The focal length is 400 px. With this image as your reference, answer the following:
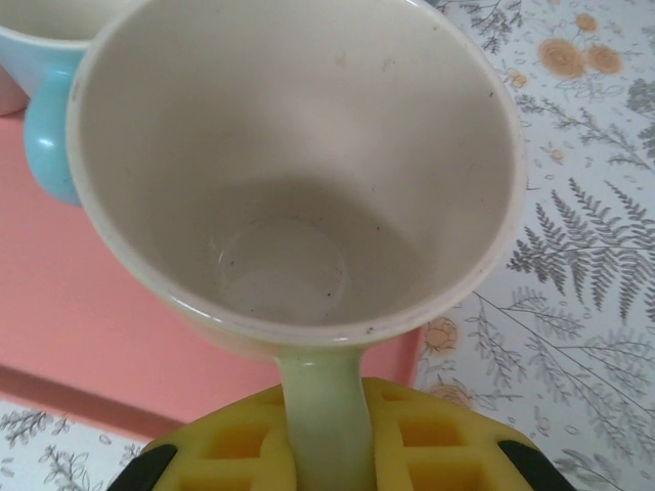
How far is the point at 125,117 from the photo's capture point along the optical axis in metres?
0.078

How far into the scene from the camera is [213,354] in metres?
0.194

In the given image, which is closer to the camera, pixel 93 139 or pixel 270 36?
pixel 93 139

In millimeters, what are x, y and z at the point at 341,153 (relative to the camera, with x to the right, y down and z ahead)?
(3, -29, 127)

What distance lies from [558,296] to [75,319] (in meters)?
0.267

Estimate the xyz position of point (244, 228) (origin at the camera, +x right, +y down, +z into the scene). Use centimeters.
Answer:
(-3.4, -0.7, 15.7)

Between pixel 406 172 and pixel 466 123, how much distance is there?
25mm

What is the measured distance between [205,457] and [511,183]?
7.0cm

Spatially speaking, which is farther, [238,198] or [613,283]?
[613,283]

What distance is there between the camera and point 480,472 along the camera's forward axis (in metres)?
0.058

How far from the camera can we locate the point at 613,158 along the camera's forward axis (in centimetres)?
28.9

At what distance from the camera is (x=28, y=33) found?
0.147 m

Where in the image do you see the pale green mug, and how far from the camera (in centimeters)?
(297, 173), 13.9 centimeters

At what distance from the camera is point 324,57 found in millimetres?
102

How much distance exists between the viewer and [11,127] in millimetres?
210

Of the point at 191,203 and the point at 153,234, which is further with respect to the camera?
the point at 191,203

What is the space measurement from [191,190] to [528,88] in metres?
0.280

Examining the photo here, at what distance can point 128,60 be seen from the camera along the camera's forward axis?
76 mm
